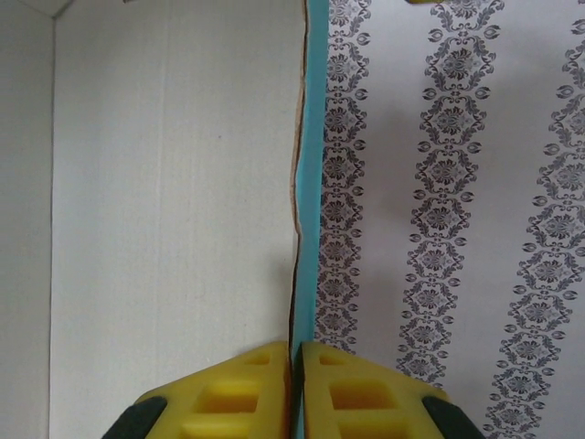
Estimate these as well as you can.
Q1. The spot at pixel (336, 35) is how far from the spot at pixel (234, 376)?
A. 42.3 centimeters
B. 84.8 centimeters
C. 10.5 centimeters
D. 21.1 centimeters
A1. A

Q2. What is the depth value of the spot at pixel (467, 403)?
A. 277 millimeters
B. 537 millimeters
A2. B

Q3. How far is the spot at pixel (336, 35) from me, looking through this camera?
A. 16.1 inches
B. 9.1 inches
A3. A

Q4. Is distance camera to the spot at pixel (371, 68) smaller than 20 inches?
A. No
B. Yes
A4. B

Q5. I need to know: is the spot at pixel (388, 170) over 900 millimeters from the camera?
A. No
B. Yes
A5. A

